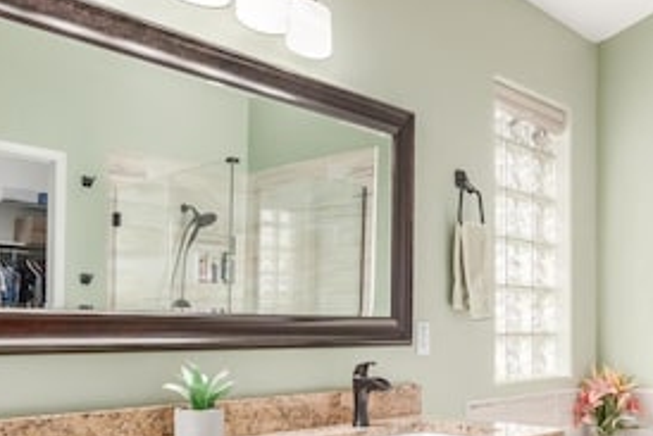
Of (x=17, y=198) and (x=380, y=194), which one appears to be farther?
(x=380, y=194)

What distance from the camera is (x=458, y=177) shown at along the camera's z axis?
2.92 metres

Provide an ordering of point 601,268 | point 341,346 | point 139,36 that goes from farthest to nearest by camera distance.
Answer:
point 601,268 → point 341,346 → point 139,36

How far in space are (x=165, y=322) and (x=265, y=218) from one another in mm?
474

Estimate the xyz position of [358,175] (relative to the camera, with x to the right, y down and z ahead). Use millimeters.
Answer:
(114, -135, 2550)

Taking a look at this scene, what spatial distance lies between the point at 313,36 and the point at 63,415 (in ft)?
4.41

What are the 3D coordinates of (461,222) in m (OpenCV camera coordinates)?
(0.54, 0.03, 2.90)

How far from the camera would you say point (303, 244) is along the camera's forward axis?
2331 mm

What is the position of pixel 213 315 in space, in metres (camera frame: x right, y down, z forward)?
(-0.32, 0.28, 2.04)

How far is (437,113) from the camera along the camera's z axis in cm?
288

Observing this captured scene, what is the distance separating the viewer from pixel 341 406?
7.61 ft

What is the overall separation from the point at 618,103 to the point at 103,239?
9.24 feet

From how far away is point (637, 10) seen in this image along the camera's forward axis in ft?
11.8

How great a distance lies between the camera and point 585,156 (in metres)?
3.69

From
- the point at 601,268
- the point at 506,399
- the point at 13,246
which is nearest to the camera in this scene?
the point at 13,246

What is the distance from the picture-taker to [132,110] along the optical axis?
1956 millimetres

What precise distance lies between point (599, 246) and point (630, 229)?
18cm

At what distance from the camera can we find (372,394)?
2.42m

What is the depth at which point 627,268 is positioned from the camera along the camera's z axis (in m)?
3.56

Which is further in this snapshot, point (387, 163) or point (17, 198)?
point (387, 163)

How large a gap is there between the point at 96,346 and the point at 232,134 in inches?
29.2

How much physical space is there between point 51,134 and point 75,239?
249mm
